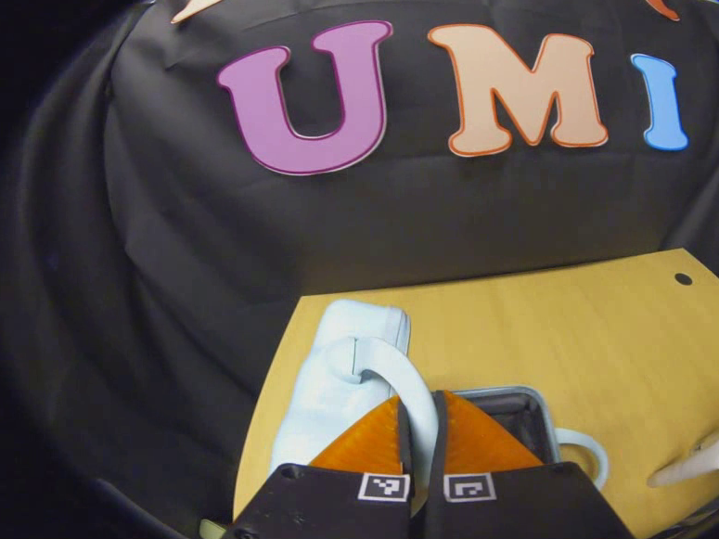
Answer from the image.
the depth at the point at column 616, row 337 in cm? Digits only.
38.9

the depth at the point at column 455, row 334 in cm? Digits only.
53.2

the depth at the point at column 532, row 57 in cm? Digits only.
31.5

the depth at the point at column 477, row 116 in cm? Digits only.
41.2

